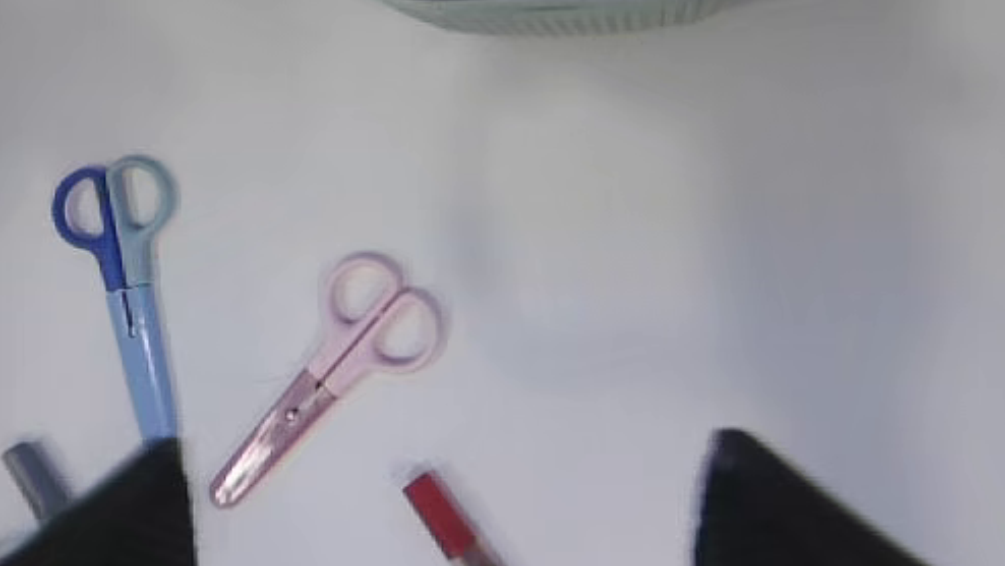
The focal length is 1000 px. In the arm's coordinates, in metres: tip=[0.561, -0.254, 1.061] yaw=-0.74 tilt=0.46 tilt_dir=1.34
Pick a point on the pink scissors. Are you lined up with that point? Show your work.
Pink scissors: pixel (330, 375)
Where the gripper would land: (596, 298)
Offset right in the image ≈ -0.105 m
Offset up in the image ≈ -0.031 m
Image right, in the arm's axes = (cos(yaw), sin(yaw)) = (cos(-0.74), sin(-0.74)) = (0.738, -0.674)
Image up, in the arm's axes = (-sin(yaw), cos(yaw)) = (0.674, 0.738)
Move = offset right * image right + offset up * image up = -0.105 * (0.738, -0.674) + (-0.031) * (0.674, 0.738) = (-0.098, 0.048) m
Target = tip + move = (0.561, -0.254) + (-0.098, 0.048) = (0.463, -0.206) m
Length of the move = sqrt((-0.098)^2 + 0.048^2) = 0.109 m
Lined up (within 0.02 m)? 0.109 >= 0.02, so no
